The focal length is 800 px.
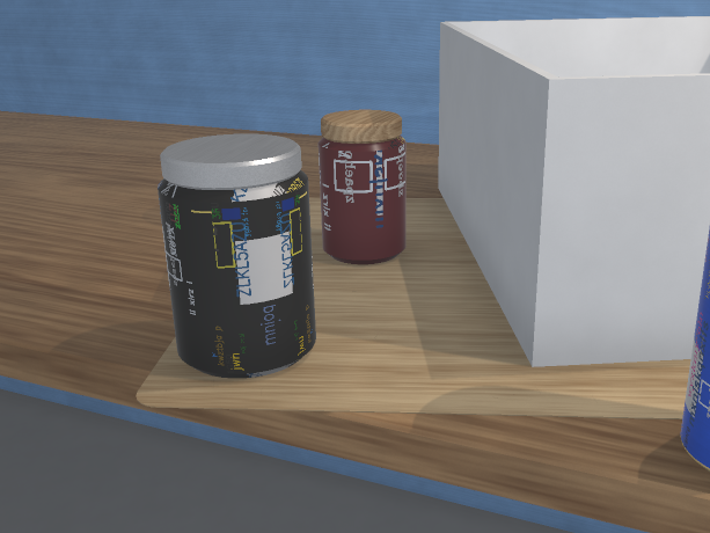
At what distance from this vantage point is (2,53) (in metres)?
1.421

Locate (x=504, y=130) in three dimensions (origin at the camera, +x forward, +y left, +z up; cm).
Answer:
(52.7, -9.9, 9.0)

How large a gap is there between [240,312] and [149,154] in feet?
2.081

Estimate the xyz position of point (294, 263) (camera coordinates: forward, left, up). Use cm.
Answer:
(46.3, 3.5, 0.2)

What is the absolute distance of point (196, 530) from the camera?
1.297m

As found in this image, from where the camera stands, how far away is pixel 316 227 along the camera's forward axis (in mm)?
738

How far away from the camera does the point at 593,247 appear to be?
0.452 metres

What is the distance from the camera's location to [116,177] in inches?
36.53

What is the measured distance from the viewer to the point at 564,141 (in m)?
0.430

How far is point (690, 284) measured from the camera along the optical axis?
0.464m

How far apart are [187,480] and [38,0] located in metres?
0.852

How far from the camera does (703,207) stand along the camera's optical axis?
0.447m

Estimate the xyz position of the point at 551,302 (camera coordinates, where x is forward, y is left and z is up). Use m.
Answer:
(0.464, -0.115, -0.021)

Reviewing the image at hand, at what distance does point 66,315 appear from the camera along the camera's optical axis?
0.571 m
